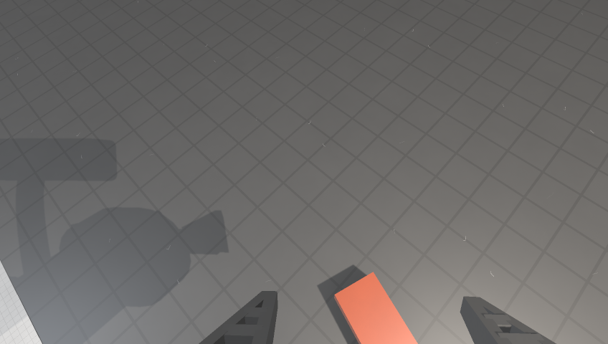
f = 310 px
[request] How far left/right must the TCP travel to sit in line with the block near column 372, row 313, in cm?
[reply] 3.6 centimetres right.
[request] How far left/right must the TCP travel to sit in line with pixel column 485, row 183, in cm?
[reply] 18.1 centimetres right.
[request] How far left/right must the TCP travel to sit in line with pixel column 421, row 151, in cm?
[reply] 11.4 centimetres right.
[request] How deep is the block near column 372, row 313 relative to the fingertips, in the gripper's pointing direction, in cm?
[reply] 14.5 centimetres.
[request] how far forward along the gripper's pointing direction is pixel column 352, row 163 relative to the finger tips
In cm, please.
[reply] 29.5 centimetres.
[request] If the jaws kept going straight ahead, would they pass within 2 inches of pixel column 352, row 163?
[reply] No.
